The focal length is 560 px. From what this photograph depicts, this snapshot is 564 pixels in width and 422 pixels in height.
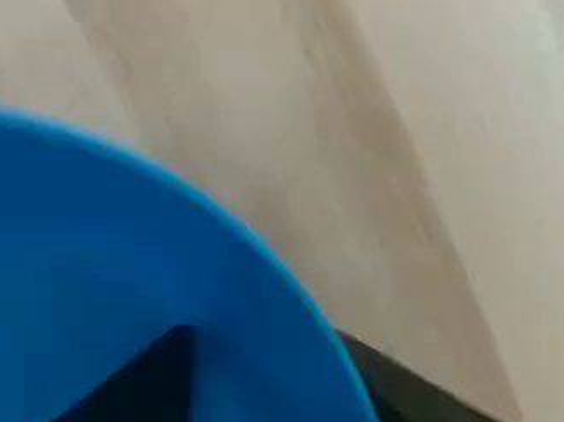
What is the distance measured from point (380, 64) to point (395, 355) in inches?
2.67

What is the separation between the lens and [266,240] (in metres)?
0.12

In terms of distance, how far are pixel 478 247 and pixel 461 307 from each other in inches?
0.60

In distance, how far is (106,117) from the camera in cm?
11.4

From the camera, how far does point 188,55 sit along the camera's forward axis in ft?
0.39

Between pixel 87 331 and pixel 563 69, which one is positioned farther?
pixel 563 69

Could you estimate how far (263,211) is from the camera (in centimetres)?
12.5

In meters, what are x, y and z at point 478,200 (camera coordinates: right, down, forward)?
(0.047, -0.002, 0.141)

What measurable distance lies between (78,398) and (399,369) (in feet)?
0.19

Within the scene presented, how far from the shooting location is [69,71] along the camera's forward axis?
4.41 inches

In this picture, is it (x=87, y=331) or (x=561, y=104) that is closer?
(x=87, y=331)

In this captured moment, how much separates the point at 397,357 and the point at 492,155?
53mm

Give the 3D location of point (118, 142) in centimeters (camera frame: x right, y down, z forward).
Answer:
(-3.5, -1.5, 11.6)

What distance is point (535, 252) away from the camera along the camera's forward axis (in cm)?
14.6

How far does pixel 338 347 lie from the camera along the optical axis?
9.2cm

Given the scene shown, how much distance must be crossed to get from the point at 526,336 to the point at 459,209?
0.124 ft

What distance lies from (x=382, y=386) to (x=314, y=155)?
0.06 m

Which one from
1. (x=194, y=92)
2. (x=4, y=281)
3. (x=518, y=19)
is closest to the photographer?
(x=4, y=281)

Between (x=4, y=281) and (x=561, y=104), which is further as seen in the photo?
(x=561, y=104)

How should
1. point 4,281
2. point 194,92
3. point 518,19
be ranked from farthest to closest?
1. point 518,19
2. point 194,92
3. point 4,281

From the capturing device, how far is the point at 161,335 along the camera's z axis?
0.10 metres

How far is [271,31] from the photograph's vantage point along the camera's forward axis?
12.5 cm

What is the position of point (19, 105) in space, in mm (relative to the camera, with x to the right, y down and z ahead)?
(-53, -21, 109)
